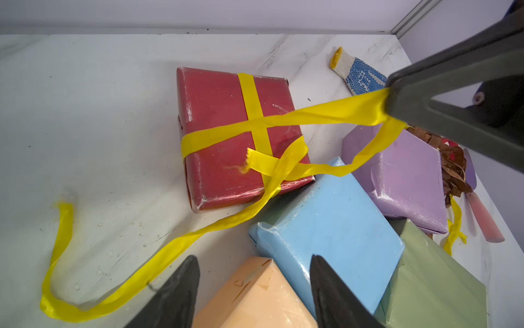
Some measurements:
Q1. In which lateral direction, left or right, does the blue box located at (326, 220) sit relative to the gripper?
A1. Right.

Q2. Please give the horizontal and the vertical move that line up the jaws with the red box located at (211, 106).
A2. Left: 4.7 cm, then up: 5.0 cm.

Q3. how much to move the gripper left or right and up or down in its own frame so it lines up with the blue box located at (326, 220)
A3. Right: 7.3 cm, then down: 5.3 cm.

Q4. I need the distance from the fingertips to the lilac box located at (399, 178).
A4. 25.5 cm.

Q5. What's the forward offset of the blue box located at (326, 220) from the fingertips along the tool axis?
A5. 8.6 cm.

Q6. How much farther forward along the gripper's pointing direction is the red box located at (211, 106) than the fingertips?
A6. 13.2 cm.

